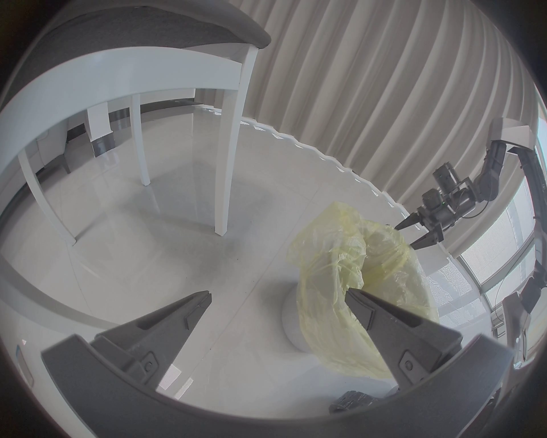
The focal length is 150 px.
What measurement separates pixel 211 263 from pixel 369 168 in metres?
1.277

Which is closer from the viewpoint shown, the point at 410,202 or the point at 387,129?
the point at 387,129

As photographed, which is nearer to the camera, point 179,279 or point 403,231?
point 179,279

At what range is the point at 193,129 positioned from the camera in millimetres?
893

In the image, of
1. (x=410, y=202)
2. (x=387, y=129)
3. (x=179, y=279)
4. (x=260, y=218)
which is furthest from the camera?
(x=410, y=202)

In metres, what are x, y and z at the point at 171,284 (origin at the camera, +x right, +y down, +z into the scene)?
(-0.244, 0.153, 0.290)

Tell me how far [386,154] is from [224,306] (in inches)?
54.71

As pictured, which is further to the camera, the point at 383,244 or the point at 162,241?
the point at 162,241

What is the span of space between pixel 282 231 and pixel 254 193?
0.667 feet

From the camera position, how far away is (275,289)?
0.365m

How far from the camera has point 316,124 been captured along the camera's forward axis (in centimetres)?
109.1

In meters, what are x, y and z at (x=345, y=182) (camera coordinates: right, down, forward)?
(0.506, -0.261, 0.979)

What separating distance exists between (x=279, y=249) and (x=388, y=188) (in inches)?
47.58

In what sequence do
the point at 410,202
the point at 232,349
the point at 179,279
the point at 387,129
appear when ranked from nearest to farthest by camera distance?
the point at 232,349 → the point at 179,279 → the point at 387,129 → the point at 410,202

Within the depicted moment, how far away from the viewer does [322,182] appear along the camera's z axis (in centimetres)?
85.0

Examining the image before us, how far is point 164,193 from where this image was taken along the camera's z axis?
1.493ft

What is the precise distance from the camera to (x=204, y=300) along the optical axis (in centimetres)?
8.5

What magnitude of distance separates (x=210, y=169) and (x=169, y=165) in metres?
0.197

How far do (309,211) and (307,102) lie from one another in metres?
1.034

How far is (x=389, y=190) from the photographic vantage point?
1087 mm

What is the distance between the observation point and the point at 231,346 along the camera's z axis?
0.247m

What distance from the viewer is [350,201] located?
818mm

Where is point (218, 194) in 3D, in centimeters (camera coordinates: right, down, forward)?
(-12.6, -5.6, 32.2)
